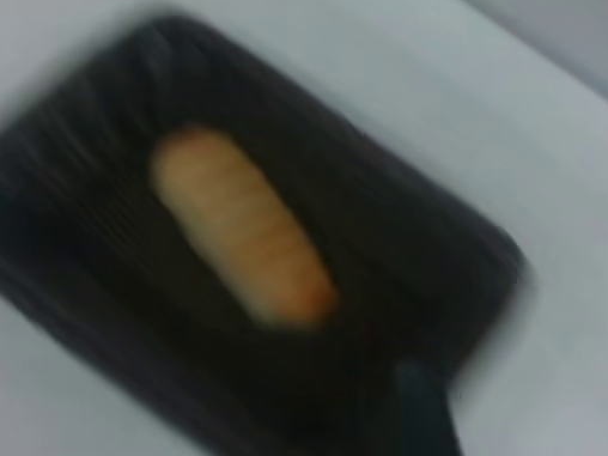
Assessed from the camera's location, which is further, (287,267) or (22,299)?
(287,267)

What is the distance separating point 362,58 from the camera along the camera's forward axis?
1.828 feet

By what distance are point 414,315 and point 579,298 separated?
0.410ft

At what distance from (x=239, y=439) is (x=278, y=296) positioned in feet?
0.357

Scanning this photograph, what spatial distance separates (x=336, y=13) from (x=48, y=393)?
0.347m

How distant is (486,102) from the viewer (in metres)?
0.557

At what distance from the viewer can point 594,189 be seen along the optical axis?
543 millimetres

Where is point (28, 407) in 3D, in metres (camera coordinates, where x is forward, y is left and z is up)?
(0.436, 0.166, -0.108)

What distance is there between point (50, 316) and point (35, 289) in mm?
16

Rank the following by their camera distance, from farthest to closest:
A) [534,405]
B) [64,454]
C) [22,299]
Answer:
[534,405], [64,454], [22,299]

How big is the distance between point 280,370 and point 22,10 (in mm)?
325

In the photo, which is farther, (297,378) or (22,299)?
(297,378)

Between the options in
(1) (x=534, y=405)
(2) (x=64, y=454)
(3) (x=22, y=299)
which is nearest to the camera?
(3) (x=22, y=299)

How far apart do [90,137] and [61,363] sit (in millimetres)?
142

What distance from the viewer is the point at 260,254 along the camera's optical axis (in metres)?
0.440

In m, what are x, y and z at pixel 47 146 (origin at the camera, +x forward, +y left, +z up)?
(0.431, 0.153, 0.049)

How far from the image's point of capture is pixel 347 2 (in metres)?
0.574

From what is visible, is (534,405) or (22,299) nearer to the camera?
(22,299)

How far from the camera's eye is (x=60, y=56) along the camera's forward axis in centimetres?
52.5

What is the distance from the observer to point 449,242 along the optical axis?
0.417m

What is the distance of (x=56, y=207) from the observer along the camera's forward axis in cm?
45.3

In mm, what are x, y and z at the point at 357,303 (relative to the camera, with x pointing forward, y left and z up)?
(473, -35, -49)

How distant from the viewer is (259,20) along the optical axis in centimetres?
55.7
